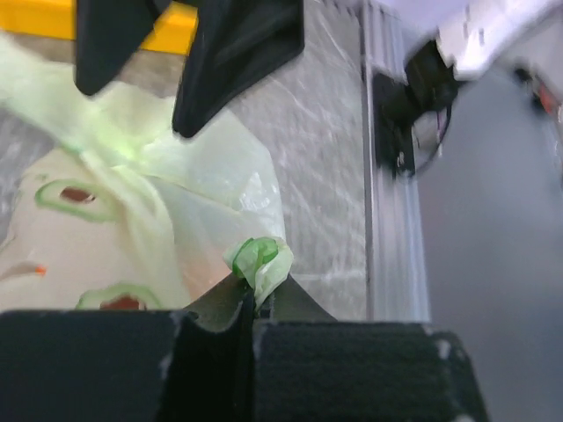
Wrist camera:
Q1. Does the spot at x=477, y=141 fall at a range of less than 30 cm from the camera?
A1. no

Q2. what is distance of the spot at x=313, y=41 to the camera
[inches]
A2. about 22.8 in

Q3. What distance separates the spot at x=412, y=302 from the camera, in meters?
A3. about 0.461 m

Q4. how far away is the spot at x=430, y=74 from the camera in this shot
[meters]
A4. about 0.456 m

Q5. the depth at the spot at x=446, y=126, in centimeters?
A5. about 56.3 cm

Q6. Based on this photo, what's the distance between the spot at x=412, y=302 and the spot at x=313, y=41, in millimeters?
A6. about 445 mm

